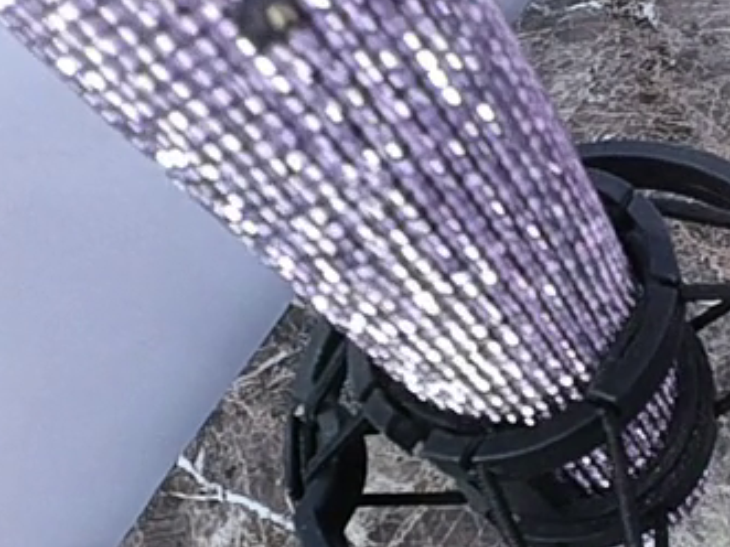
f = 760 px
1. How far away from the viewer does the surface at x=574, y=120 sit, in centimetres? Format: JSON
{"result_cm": 42.2}
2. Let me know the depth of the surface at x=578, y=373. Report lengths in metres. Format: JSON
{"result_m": 0.120}
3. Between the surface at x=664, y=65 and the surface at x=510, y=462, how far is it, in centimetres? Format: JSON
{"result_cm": 35.6}
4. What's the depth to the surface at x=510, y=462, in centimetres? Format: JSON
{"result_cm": 12.3}
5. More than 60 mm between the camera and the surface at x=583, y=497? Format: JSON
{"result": true}
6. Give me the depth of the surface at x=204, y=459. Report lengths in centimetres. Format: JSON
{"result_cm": 43.3}
